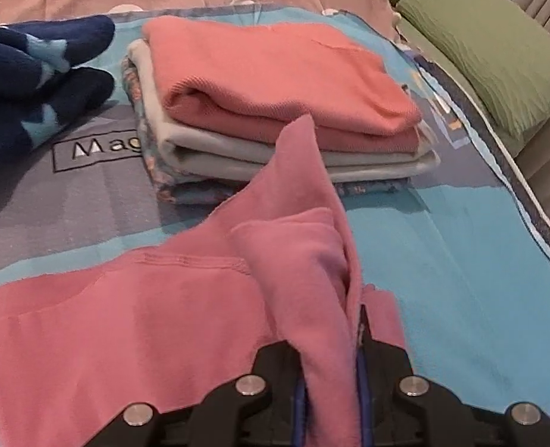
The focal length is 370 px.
distance from point (359, 48) to point (420, 232)?
[1] 9.5 inches
[2] 6.5 inches
Answer: 2
distance from point (458, 222) to point (413, 333)?
[1] 3.4 inches
[2] 6.0 inches
[3] 1.9 inches
Answer: 2
distance from point (53, 47) to point (203, 238)?
[1] 24.8 inches
[2] 7.8 inches
[3] 13.9 inches
[4] 4.3 inches
Answer: 2
Judging by depth only, is point (458, 222) nearer to the viewer than point (203, 238)?
[1] No
[2] Yes
Answer: 1
Check whether the distance from the camera to point (53, 47) is below 20 inches.
[1] Yes
[2] No
Answer: 1
Along the viewing direction, how far away is point (359, 48)?
[1] 11.2 inches
[2] 4.2 inches
[3] 6.8 inches
[4] 18.2 inches
Answer: 1
Which is the more distant of point (189, 97) and point (420, 232)?
[1] point (189, 97)
[2] point (420, 232)
Answer: 2
